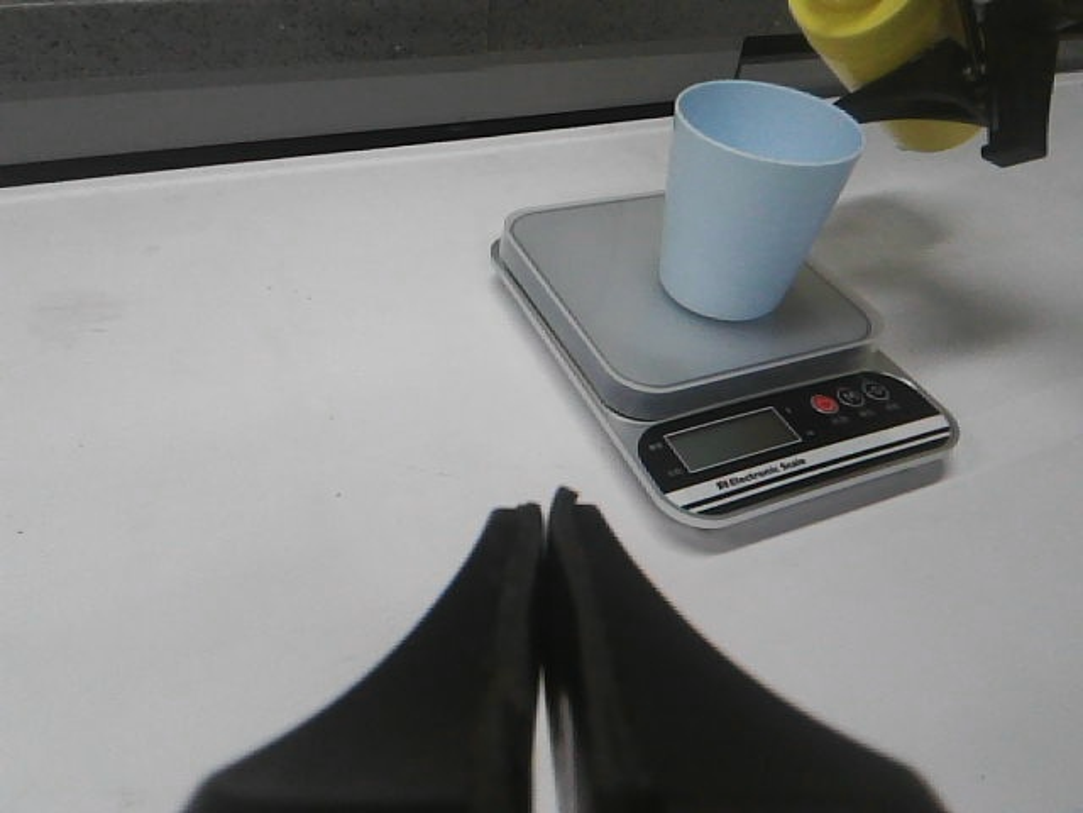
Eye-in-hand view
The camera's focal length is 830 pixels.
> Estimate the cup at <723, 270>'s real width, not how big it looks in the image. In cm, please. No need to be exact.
7
